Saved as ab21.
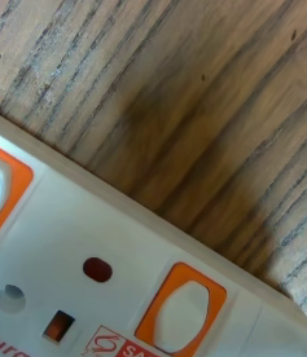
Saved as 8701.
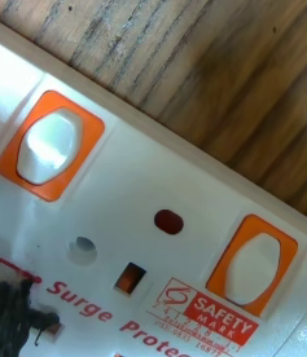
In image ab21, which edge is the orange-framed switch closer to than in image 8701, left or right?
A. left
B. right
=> A
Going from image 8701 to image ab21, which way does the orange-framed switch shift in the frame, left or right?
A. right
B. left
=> B
